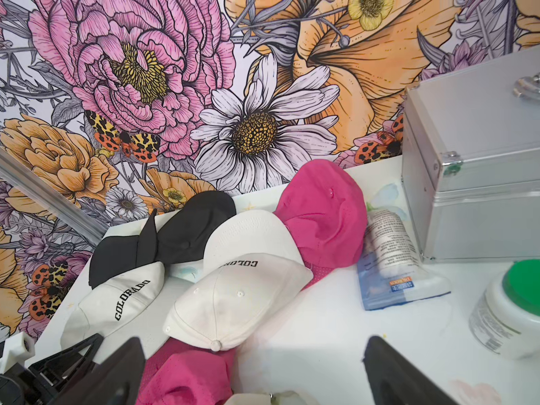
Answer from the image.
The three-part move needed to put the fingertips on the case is 208 millimeters to the right, 40 millimeters up and 133 millimeters forward.
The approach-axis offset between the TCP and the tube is 184 millimeters.
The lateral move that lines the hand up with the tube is 180 millimeters to the right.
